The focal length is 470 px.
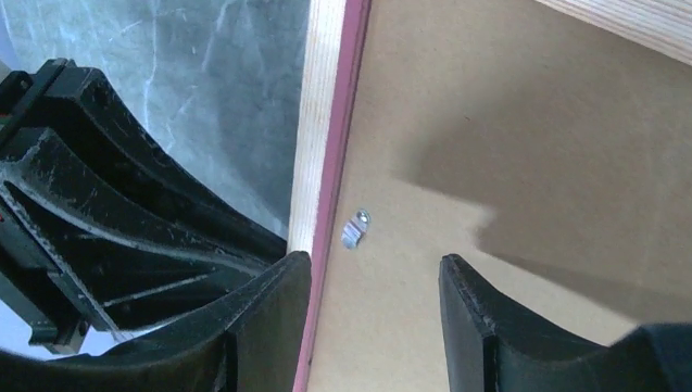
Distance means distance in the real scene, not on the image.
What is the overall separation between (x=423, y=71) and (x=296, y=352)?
90 millimetres

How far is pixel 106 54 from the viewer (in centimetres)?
32.2

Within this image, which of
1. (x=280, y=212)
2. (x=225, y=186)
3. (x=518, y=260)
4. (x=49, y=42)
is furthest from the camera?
(x=49, y=42)

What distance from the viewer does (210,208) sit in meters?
0.210

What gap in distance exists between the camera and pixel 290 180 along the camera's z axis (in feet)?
0.767

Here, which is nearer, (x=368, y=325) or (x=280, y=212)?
(x=368, y=325)

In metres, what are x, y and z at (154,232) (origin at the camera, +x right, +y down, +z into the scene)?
(-0.074, 0.014, 0.190)

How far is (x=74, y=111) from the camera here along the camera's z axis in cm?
17.7

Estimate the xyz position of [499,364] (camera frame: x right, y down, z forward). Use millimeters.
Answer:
(22, 24, 65)

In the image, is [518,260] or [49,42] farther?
[49,42]

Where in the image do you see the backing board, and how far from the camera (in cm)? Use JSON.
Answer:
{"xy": [532, 161], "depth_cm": 13.0}

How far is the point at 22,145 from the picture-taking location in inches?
6.19

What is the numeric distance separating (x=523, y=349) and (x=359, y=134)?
0.388 ft

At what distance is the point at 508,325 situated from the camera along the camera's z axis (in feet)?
0.267

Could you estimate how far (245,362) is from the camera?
85 mm

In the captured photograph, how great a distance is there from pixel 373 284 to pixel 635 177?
117 mm

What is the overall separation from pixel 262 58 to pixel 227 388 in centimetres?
16.4

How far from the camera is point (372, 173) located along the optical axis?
178 millimetres
